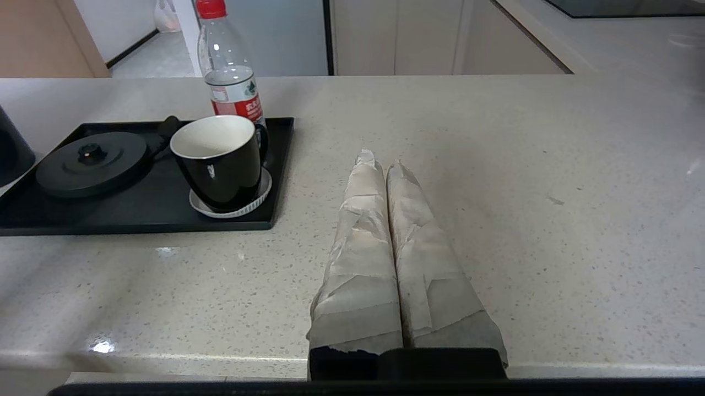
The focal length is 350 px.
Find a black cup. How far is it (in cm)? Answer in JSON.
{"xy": [231, 185], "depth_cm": 39.8}
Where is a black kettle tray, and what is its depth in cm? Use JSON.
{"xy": [145, 208], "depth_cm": 43.7}
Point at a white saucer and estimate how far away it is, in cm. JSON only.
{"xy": [201, 208], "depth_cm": 42.8}
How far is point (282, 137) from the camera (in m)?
0.55
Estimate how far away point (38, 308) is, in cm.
34.2
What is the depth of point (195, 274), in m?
0.37
